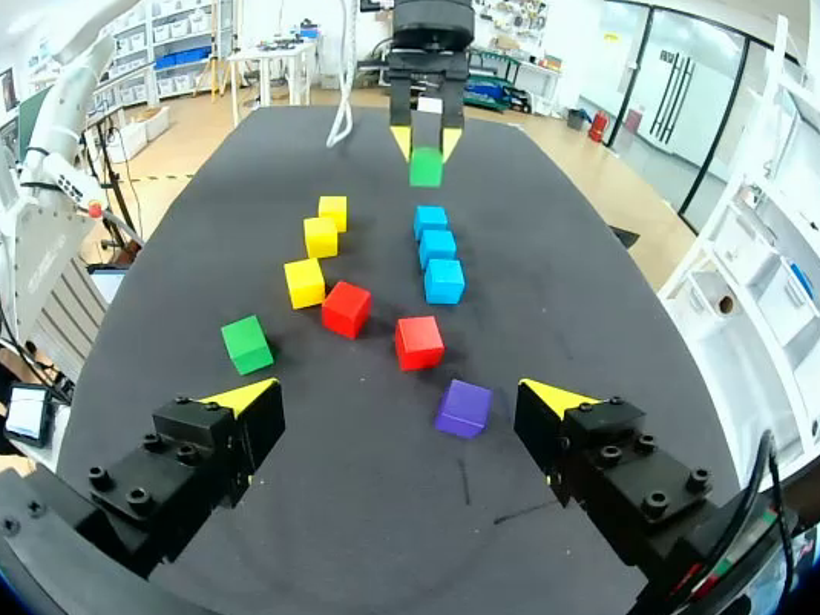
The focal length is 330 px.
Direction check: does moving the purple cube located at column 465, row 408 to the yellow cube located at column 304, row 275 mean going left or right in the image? left
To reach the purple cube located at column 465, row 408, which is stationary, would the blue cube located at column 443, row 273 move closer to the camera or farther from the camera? closer
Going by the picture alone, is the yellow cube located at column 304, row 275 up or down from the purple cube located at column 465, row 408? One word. up
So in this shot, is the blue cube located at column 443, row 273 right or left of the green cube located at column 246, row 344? right
